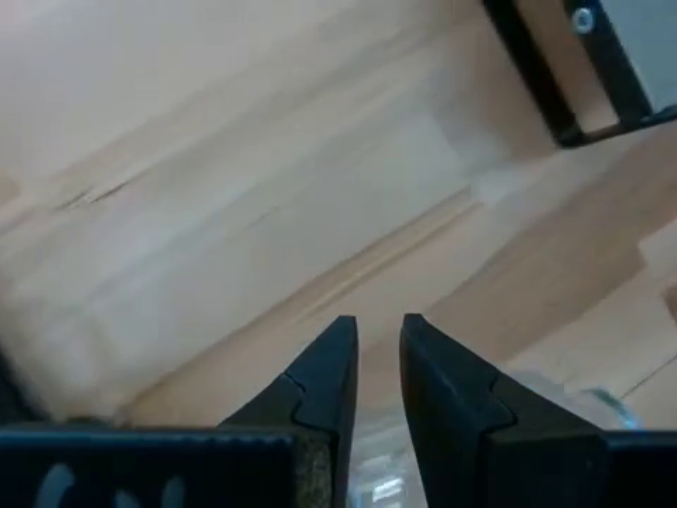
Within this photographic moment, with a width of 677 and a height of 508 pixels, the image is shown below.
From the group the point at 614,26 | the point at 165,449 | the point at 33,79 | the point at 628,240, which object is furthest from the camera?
the point at 628,240

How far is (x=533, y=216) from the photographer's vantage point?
0.563 ft

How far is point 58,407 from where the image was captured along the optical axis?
6.15 inches

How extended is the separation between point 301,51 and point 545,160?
0.321ft

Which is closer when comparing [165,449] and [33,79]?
[165,449]

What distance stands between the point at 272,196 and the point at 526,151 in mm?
95

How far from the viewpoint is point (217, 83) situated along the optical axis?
0.15 metres

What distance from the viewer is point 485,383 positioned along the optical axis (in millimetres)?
71

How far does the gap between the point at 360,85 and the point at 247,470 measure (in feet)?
0.49

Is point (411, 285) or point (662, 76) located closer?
point (662, 76)

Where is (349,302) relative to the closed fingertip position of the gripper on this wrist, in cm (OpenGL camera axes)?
(-0.7, 0.2, -5.6)

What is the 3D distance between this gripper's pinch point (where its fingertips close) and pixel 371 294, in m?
0.06

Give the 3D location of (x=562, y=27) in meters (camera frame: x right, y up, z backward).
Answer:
(0.083, 0.084, -0.168)

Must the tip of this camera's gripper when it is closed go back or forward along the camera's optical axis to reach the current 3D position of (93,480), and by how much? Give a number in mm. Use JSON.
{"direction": "back", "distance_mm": 75}

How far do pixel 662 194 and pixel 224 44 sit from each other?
0.570 ft

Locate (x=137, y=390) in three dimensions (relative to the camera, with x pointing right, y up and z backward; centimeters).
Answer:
(-7.0, -4.8, -15.9)

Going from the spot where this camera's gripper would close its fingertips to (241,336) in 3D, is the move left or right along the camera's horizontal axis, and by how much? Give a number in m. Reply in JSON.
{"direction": "left", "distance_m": 0.045}

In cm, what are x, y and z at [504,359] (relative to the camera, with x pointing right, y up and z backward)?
(6.4, -4.0, -17.4)

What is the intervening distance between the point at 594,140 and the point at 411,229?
3.02 inches

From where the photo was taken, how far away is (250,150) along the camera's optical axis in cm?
15.8

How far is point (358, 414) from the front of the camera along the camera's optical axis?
16.9 cm

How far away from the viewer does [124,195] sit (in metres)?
0.15

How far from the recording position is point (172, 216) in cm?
15.7

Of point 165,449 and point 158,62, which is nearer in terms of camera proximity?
point 165,449

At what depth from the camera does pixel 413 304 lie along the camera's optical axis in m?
0.17

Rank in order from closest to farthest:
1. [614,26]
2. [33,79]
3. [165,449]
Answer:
[165,449] → [614,26] → [33,79]

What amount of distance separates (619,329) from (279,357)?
0.439 ft
